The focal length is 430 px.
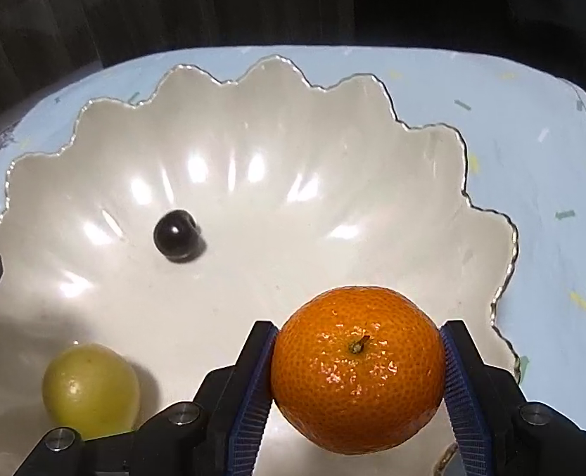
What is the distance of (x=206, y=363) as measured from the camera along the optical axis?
21.0 cm

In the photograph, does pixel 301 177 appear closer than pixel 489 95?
Yes

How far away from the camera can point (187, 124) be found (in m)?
0.265

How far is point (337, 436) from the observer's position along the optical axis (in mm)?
94

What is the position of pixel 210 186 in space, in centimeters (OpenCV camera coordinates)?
(-5.2, -3.2, 26.9)

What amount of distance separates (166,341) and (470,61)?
0.323 m

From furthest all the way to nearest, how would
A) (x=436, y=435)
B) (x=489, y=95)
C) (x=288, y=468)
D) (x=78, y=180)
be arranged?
(x=489, y=95), (x=78, y=180), (x=288, y=468), (x=436, y=435)

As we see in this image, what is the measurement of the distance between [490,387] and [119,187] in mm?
247

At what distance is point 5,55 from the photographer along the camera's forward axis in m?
0.435

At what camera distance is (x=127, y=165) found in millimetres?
264

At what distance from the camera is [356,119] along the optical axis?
23.3 cm

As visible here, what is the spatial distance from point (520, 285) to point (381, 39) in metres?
0.519

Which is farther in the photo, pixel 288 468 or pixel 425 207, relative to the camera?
pixel 425 207

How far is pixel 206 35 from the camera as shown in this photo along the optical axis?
1.913ft

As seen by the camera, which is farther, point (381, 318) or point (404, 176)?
point (404, 176)

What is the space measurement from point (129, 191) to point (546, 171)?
27.5cm

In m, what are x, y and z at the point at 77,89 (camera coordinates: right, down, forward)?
(-0.225, -0.146, 0.387)

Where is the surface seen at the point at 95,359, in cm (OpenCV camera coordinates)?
(-8.8, 5.3, 17.1)

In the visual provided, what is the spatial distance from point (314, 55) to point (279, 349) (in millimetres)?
322

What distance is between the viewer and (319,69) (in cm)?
34.7

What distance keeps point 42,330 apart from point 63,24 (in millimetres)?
430

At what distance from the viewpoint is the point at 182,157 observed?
268 mm

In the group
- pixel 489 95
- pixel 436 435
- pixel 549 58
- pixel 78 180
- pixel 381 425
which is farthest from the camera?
pixel 549 58
